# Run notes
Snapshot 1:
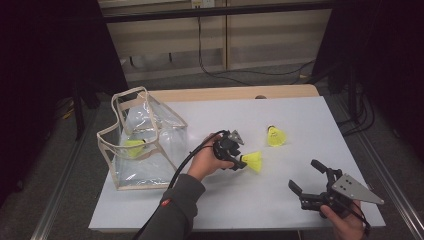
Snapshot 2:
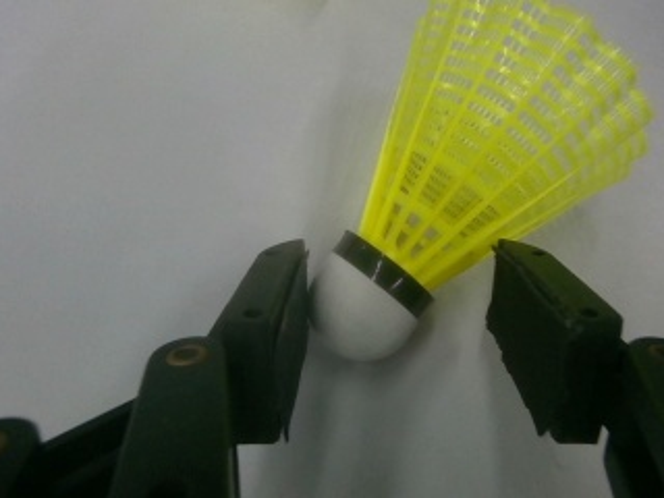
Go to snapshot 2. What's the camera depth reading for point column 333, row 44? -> 0.154 m
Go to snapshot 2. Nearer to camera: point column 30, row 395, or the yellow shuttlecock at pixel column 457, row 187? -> The yellow shuttlecock at pixel column 457, row 187
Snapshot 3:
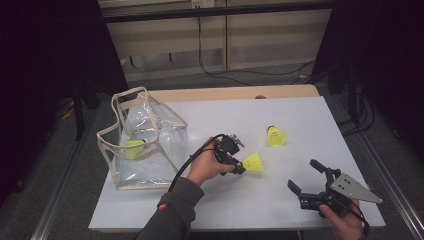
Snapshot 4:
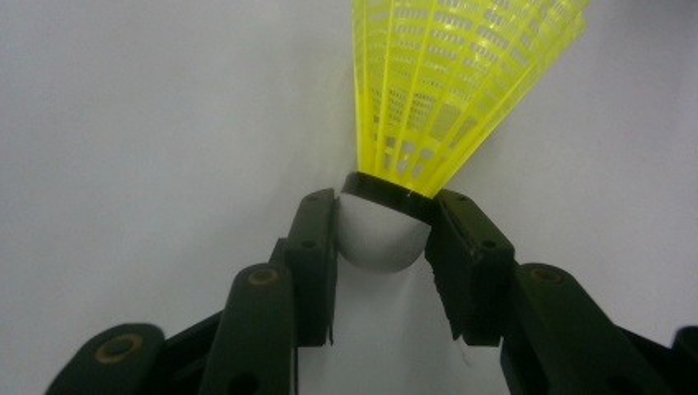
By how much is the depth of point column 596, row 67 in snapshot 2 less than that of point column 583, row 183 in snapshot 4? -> 0.066 m
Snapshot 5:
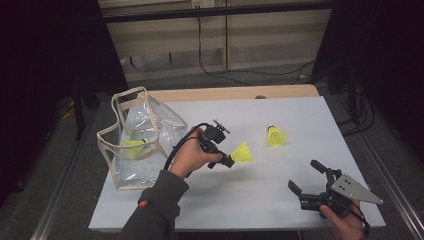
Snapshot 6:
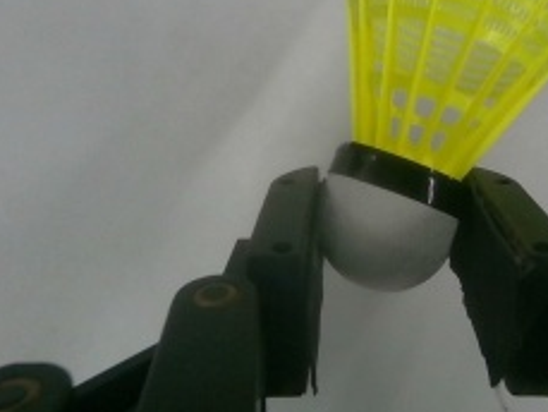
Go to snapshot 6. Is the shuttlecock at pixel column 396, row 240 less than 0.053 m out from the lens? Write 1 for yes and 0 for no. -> 0
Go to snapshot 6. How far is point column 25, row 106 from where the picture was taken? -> 0.163 m
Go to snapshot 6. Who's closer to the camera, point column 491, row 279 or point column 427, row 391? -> Point column 491, row 279
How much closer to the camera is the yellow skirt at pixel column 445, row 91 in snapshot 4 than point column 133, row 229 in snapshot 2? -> 0.047 m
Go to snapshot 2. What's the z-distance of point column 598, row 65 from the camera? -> 0.077 m
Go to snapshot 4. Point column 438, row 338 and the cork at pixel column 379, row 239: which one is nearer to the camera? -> The cork at pixel column 379, row 239
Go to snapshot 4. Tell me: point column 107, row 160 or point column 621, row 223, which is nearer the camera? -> Point column 107, row 160
